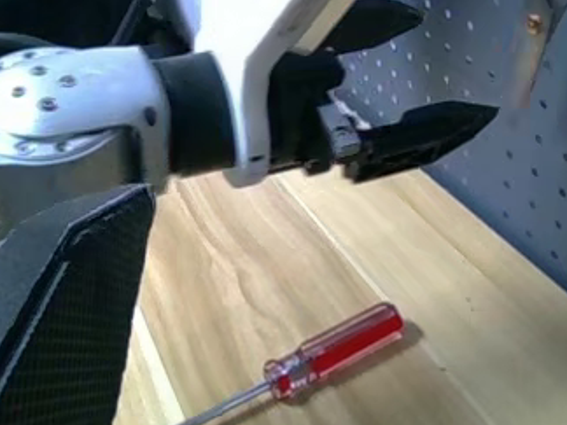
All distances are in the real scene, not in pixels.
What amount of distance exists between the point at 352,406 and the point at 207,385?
0.084m

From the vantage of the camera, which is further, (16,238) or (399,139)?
(399,139)

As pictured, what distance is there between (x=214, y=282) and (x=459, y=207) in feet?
0.603

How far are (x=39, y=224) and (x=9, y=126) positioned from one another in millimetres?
166

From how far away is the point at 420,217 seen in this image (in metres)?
0.491

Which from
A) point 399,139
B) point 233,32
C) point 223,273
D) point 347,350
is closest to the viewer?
point 233,32

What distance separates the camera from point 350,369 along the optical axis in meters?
0.395

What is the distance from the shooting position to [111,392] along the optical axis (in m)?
0.085

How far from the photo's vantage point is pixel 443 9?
0.461 m

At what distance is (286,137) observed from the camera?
282 millimetres

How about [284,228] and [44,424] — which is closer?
[44,424]

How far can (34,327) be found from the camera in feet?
0.220

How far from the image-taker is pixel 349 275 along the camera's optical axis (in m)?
0.455

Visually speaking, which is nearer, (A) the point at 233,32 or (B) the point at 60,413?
(B) the point at 60,413

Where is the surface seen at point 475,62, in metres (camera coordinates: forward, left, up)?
(0.455, -0.130, 0.103)

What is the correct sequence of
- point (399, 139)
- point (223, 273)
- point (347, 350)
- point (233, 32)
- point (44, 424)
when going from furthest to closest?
point (223, 273)
point (347, 350)
point (399, 139)
point (233, 32)
point (44, 424)

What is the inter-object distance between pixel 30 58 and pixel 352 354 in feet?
0.783

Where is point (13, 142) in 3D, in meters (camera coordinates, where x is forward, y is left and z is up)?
(0.231, 0.090, 0.024)

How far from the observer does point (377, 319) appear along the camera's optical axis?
40.2cm

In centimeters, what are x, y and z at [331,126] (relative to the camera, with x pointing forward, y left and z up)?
(28.1, -1.9, 3.6)

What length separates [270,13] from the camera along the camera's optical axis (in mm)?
240

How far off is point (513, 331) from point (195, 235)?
0.236 meters
